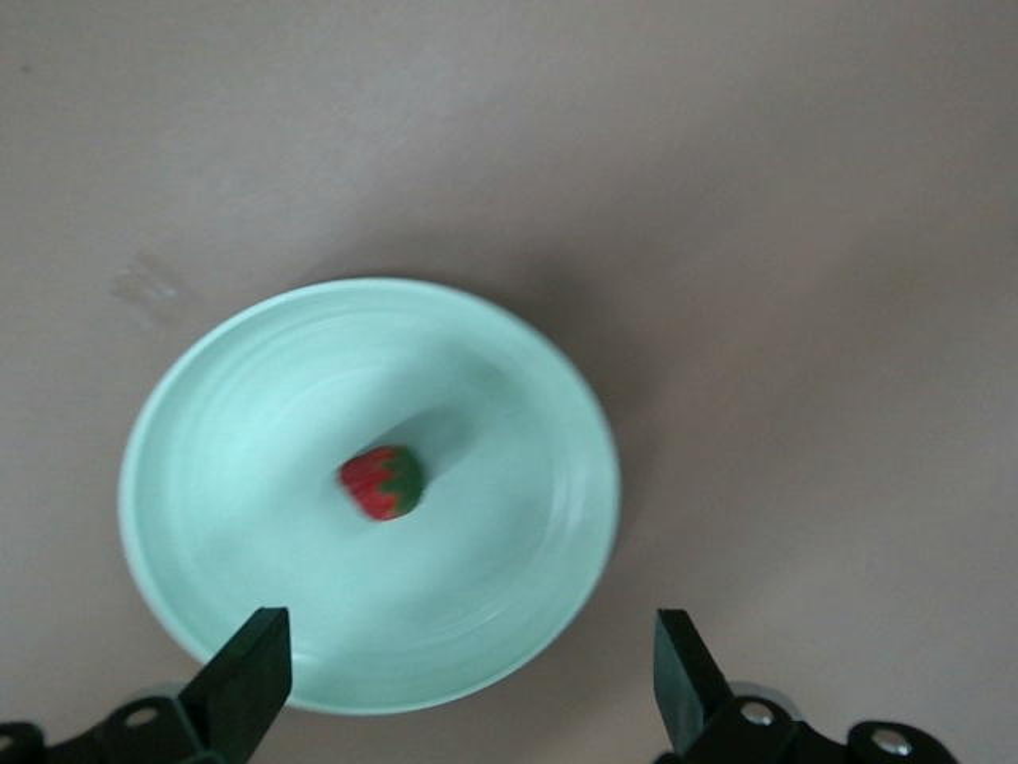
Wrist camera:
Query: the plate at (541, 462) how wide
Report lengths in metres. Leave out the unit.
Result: 0.199
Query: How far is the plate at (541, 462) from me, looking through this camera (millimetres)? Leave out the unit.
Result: 275
